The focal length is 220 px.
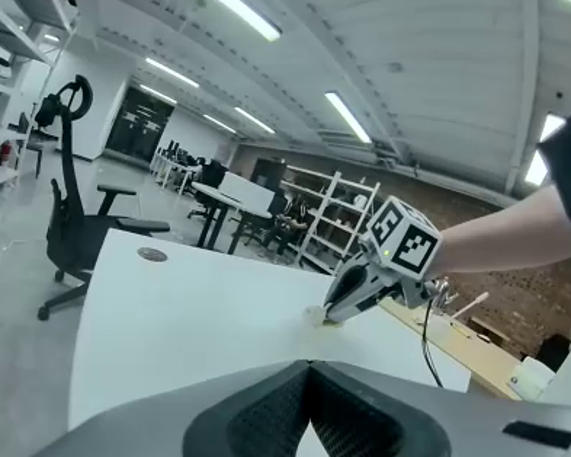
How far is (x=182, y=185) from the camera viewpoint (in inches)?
217.07

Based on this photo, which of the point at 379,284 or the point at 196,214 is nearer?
the point at 379,284

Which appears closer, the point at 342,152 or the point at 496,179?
the point at 496,179

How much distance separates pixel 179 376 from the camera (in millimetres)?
176

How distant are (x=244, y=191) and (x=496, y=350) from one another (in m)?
2.528

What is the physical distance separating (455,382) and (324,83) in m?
3.851

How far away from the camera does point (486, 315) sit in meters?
2.407

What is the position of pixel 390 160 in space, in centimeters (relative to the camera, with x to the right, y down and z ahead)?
(198.8, -134.8, 392.7)

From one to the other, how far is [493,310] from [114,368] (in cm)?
411.8

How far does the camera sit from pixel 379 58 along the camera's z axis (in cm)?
208.6

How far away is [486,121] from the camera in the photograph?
6.239 feet

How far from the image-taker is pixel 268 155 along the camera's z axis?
20.016 feet

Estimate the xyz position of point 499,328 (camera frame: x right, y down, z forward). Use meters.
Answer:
(3.200, 1.414, 2.203)

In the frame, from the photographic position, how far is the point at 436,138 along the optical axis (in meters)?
2.881

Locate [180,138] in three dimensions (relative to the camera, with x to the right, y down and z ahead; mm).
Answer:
(-2996, -2597, 5931)

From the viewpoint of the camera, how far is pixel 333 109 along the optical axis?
3.844 meters

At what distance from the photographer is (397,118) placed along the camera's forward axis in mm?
3017

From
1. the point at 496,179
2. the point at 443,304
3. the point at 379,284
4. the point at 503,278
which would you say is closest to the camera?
the point at 379,284

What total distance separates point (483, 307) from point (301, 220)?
3303mm

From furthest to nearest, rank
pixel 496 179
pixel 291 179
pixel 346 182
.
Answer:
pixel 291 179
pixel 346 182
pixel 496 179

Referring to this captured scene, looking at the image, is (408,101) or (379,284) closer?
(379,284)

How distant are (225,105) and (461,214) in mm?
5943

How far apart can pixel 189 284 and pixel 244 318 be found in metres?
0.112
